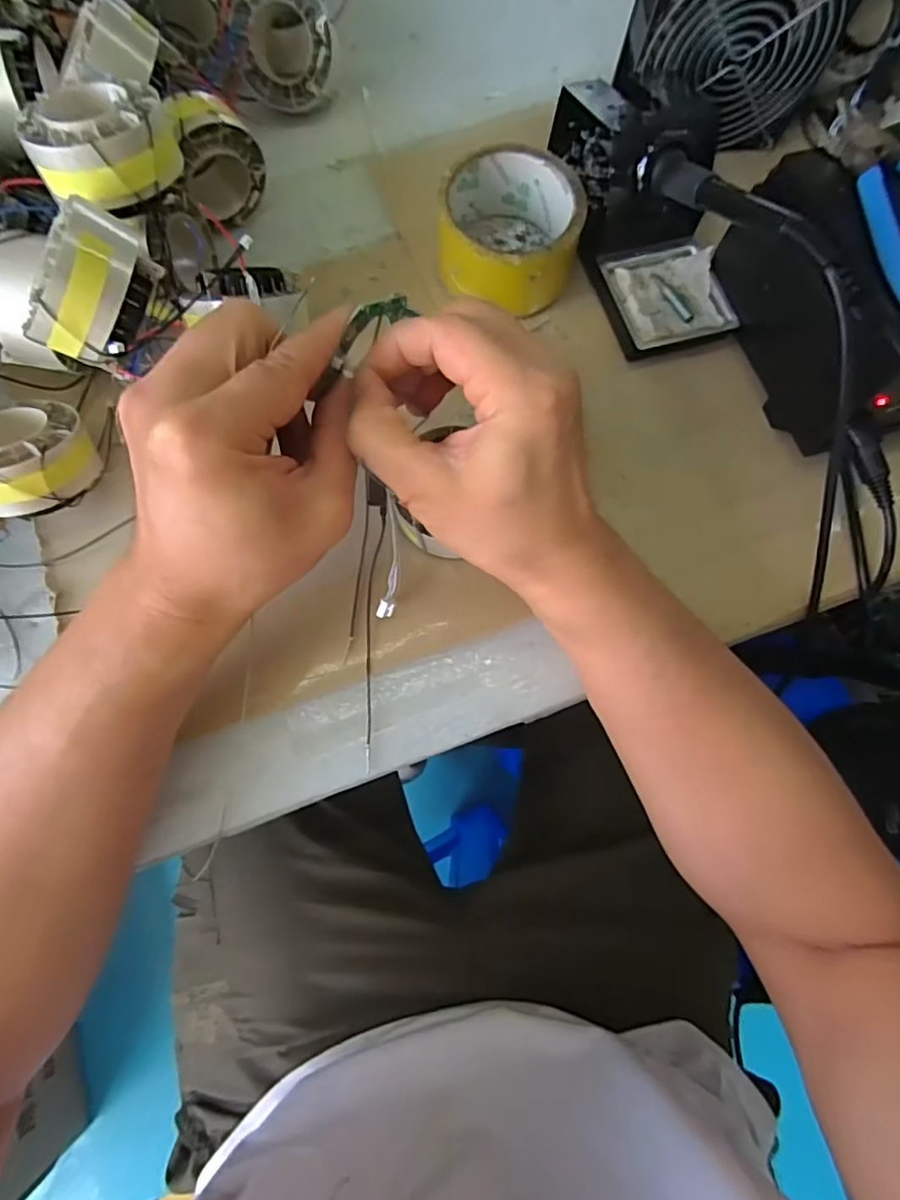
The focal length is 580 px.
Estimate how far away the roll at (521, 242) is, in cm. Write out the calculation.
Endpoints: (514, 145), (515, 316)
True size ≈ 10.5 cm
Size in pixels = √((515 − 514)² + (316 − 145)²) = 171 px
Depth = focal length × true size / size in pixels = 580 × 10.5 / 171 = 35.6 cm
